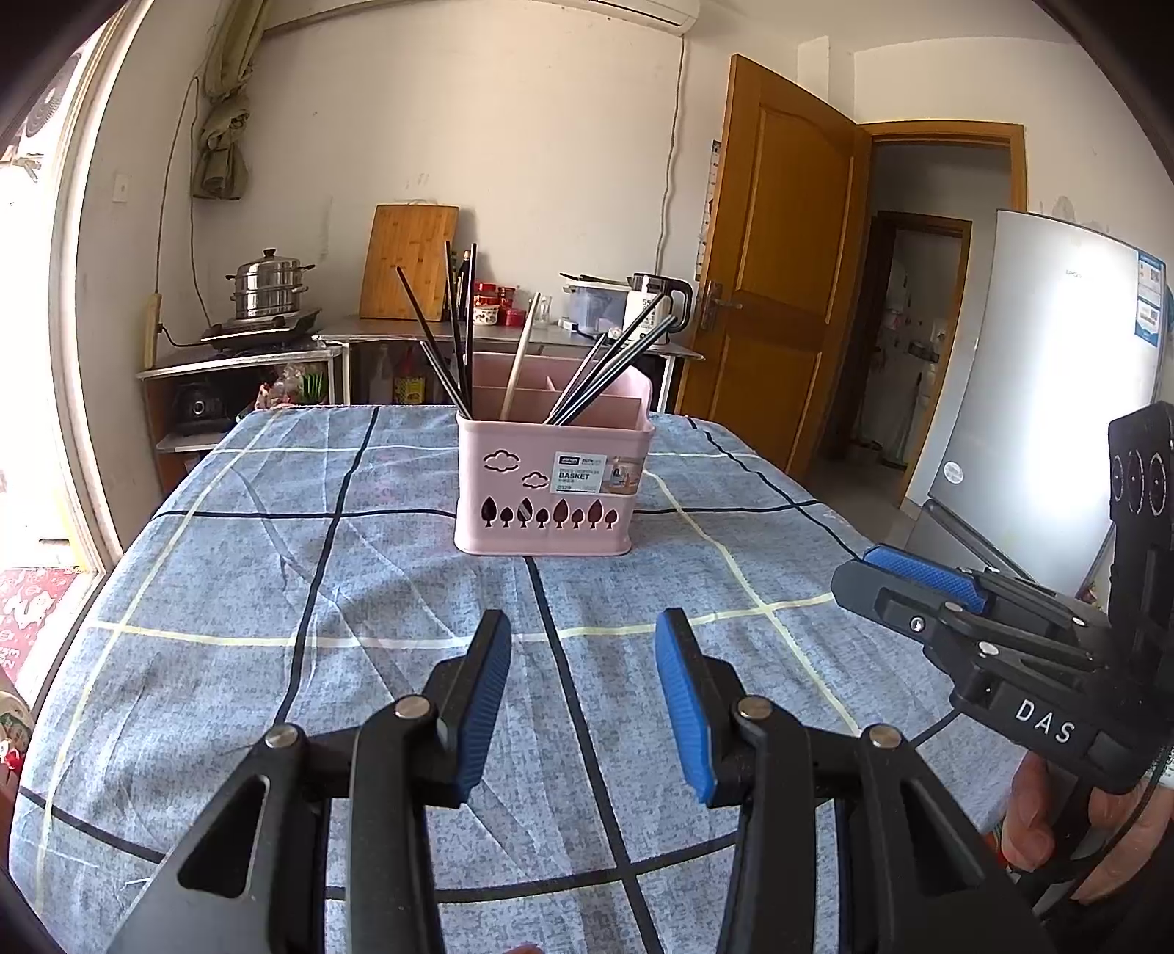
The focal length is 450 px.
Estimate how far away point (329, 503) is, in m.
0.369
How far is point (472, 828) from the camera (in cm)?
16.0
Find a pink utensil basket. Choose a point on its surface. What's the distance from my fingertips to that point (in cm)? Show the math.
Where the fingertips would meet: pixel (579, 622), depth ≈ 13.1 cm
Pink utensil basket: pixel (540, 488), depth ≈ 33.5 cm
Forward = object depth − fingertip depth = 33.5 − 13.1 = 20.4 cm
Right of the fingertips ≈ -2.9 cm
Down from the fingertips ≈ -4.7 cm
Straight-line distance = √(forward² + right² + down²) = √(20.4² + (-2.9)² + (-4.7)²) = 21.1 cm
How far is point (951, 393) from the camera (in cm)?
198.3
